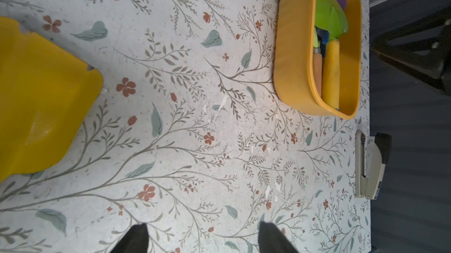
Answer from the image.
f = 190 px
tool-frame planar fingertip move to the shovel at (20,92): 12.3 cm to the left and 4.8 cm up
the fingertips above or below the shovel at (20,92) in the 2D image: below
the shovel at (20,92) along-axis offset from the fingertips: 6.4 cm
